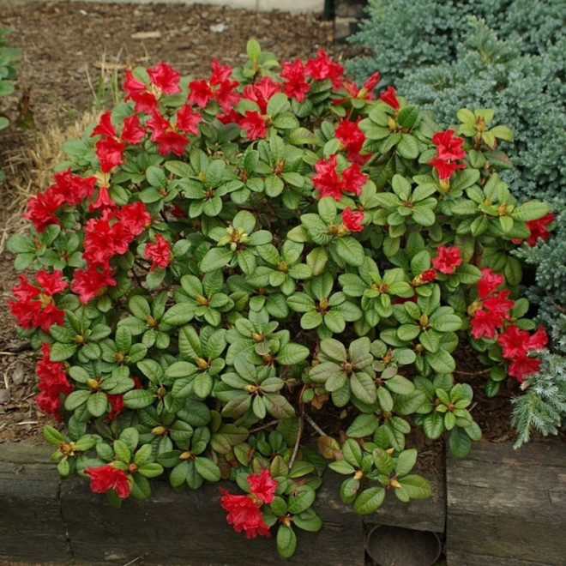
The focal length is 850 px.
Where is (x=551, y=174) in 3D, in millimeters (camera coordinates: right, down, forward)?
(856, -345, 2711)

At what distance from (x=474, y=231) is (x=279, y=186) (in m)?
0.54

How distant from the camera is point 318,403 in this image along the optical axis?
225 cm

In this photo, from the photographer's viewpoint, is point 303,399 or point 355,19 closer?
point 303,399

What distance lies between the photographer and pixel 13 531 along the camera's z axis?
8.36 ft

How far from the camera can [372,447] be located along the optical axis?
223 centimetres

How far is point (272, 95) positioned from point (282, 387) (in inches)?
34.4

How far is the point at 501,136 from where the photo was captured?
96.0 inches

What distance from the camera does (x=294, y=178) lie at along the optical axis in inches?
90.4

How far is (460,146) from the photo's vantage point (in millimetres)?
2293

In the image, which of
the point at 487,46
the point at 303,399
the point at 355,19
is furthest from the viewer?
the point at 355,19

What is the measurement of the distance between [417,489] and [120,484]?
0.77 metres

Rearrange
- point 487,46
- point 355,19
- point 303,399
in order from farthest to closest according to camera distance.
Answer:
point 355,19 → point 487,46 → point 303,399

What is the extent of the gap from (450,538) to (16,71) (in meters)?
3.08

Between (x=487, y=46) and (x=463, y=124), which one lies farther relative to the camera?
(x=487, y=46)

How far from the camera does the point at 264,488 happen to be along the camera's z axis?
85.6 inches

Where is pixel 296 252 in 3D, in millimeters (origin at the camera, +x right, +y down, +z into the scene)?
(35, -80, 2246)

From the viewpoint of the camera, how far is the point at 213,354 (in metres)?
2.21

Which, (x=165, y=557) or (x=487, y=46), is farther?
(x=487, y=46)

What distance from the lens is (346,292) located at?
224cm

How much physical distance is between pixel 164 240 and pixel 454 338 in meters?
0.82

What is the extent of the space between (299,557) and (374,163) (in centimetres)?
118

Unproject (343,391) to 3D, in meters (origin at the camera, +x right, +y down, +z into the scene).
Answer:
(0.15, 0.27, 2.16)
